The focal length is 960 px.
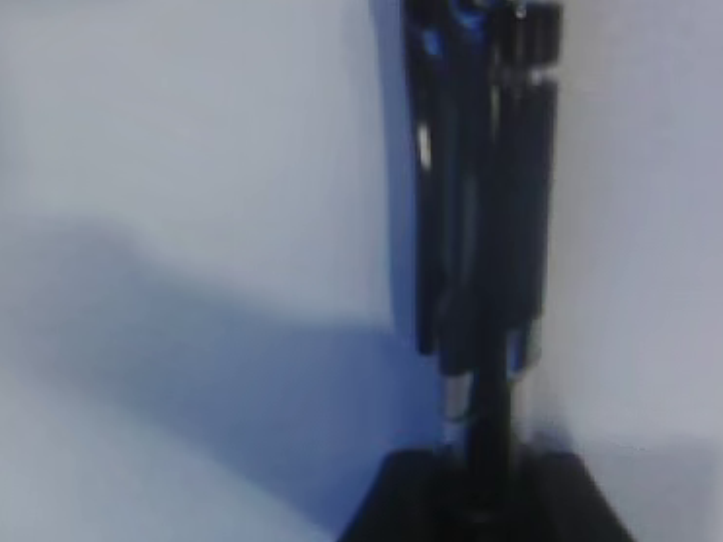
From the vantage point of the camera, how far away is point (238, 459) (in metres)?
0.117

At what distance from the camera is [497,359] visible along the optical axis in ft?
0.332

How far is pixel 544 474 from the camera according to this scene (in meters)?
0.109

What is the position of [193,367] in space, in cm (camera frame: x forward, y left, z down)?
(11.3, 1.9, 1.1)

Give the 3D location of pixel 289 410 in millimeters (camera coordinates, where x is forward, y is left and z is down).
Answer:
(114, 8, 16)

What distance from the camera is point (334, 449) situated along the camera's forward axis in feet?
0.382

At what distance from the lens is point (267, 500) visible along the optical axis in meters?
0.119

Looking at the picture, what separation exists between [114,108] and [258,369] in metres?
0.033

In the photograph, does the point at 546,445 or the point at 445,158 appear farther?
the point at 546,445

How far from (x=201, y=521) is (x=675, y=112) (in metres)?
0.074

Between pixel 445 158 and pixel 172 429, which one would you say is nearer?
pixel 445 158

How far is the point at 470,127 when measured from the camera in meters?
0.092

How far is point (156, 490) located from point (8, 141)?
44 millimetres

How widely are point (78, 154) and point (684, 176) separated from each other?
64 mm

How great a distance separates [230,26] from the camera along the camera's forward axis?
0.321ft

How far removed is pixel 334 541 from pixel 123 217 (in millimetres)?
48

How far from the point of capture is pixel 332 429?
0.378 ft

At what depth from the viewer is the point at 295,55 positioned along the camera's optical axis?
0.324 feet

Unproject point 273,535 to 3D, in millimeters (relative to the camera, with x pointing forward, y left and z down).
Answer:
(121, 11, 33)

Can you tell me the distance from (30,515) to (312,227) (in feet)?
0.165
